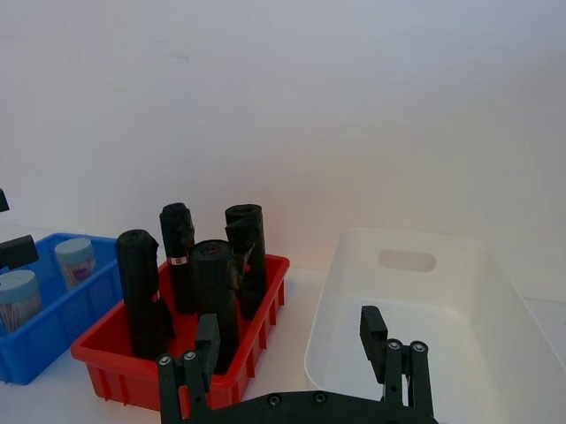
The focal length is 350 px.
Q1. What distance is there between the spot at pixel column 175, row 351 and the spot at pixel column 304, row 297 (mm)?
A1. 207mm

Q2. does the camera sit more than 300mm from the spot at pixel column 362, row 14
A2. yes

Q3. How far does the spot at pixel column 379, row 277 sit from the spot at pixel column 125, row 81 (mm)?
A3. 517mm

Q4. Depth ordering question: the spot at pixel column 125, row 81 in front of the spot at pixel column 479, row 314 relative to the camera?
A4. no

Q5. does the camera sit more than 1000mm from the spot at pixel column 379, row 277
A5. no

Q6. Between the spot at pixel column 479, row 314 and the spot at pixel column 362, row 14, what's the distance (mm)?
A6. 413mm

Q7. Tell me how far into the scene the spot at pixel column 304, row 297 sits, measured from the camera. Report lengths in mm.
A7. 549mm

